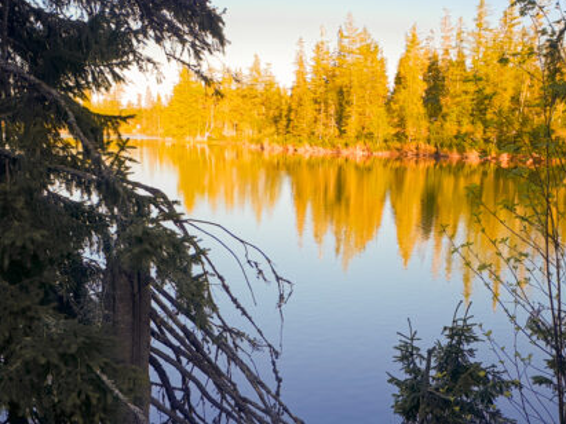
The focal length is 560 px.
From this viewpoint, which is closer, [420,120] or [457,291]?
[457,291]

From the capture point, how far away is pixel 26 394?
3405 mm

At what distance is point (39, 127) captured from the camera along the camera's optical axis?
3973 millimetres

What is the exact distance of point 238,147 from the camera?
7684cm

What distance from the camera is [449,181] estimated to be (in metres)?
37.2

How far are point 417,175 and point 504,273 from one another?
85.6ft

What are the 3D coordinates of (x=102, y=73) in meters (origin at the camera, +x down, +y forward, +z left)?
(-1.24, 5.26, 1.63)

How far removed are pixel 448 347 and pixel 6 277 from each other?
5.18 metres

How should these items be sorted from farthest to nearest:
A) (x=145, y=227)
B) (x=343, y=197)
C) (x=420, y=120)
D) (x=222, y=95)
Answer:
(x=420, y=120) > (x=343, y=197) > (x=222, y=95) > (x=145, y=227)

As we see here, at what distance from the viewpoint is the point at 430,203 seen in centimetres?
2775

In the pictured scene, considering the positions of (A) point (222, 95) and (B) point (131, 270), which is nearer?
(B) point (131, 270)

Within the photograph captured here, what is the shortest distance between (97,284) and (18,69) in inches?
72.6

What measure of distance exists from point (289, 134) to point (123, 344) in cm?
6916

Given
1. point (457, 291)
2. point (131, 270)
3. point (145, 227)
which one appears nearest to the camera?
point (145, 227)

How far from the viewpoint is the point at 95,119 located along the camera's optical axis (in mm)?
4314

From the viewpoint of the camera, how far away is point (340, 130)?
6736 centimetres

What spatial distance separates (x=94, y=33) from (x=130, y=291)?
7.01 feet

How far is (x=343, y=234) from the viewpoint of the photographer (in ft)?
72.8

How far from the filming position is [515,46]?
7.23m

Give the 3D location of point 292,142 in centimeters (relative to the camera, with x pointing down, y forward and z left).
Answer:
(-874, 7152, -131)

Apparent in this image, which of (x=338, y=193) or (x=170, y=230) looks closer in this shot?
(x=170, y=230)

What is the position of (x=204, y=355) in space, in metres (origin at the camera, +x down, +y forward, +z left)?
(1.29, 4.96, 0.70)

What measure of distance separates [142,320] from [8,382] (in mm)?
1142
